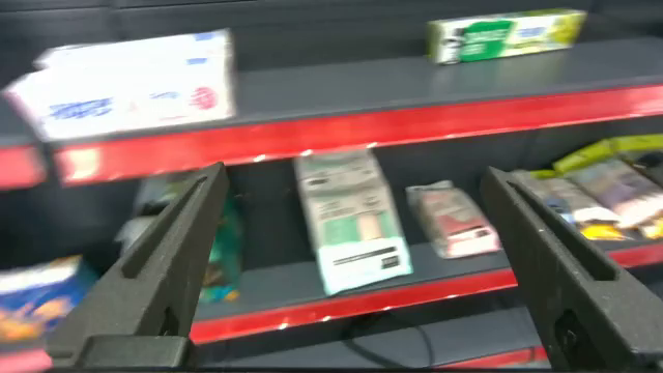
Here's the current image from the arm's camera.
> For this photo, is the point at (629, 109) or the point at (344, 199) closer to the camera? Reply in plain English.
It looks like the point at (629, 109) is nearer.
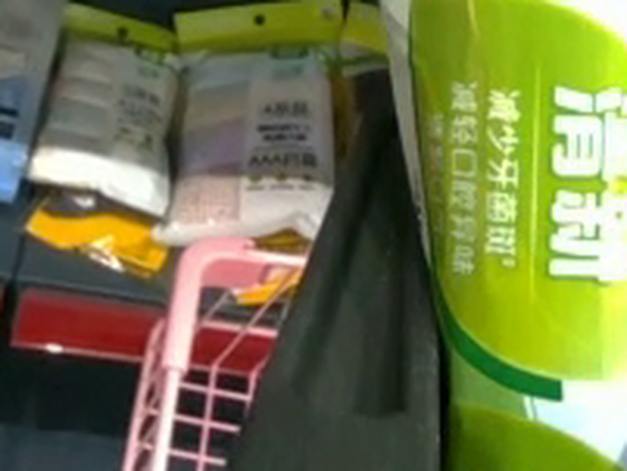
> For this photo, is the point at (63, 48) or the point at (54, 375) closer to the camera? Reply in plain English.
It looks like the point at (63, 48) is nearer.
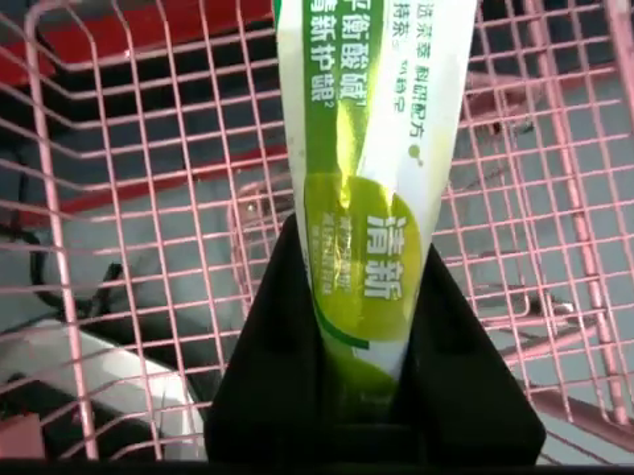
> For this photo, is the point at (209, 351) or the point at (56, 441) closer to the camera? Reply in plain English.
It looks like the point at (56, 441) is nearer.
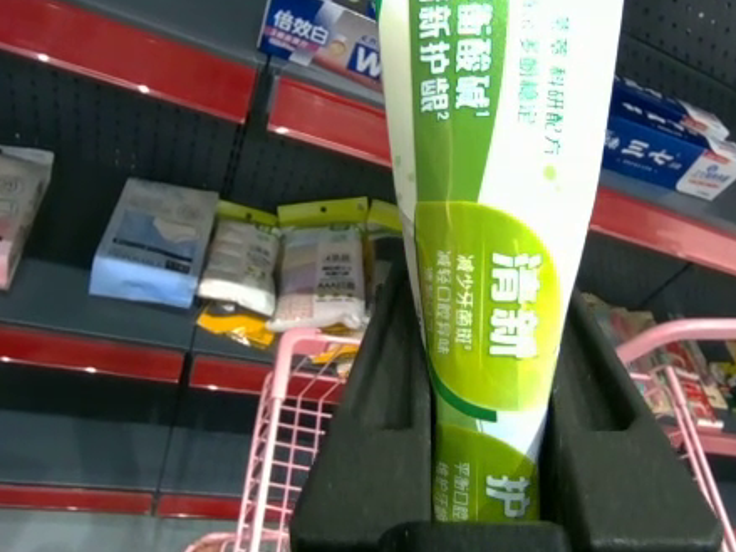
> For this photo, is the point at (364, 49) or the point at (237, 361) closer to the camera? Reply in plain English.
It looks like the point at (364, 49) is nearer.
